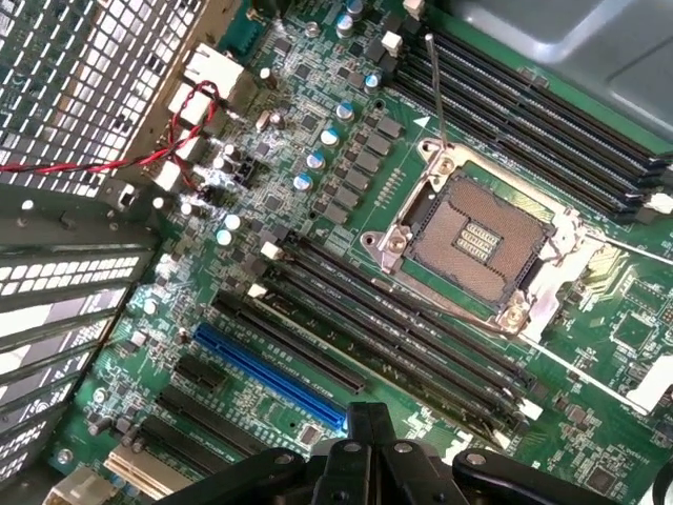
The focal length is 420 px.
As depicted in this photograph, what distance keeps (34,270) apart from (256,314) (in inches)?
3.93

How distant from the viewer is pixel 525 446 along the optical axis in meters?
0.216

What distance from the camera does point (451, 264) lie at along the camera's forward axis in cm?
21.3

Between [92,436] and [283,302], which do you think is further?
[92,436]

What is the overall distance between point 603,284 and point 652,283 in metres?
0.024

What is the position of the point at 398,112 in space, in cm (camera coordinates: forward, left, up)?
(21.3, -3.2, 7.5)

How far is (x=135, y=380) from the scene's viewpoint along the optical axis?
22.9 centimetres

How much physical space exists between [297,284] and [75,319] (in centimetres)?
10.5

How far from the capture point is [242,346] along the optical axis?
223 millimetres

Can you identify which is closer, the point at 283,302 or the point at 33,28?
the point at 33,28

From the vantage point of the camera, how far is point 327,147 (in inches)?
8.51

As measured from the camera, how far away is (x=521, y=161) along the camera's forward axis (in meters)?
0.206

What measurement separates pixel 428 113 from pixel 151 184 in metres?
0.148

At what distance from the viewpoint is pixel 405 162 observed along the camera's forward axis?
0.214 meters

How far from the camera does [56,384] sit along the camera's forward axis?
0.209m

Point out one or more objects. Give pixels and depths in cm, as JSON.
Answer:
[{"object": "perforated case wall", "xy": [96, 74], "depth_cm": 14.8}, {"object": "bare CPU socket", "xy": [480, 237], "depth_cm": 21.3}]

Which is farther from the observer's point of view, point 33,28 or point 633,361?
point 633,361

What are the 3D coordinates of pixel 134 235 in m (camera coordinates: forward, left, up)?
(0.208, 0.102, 0.011)
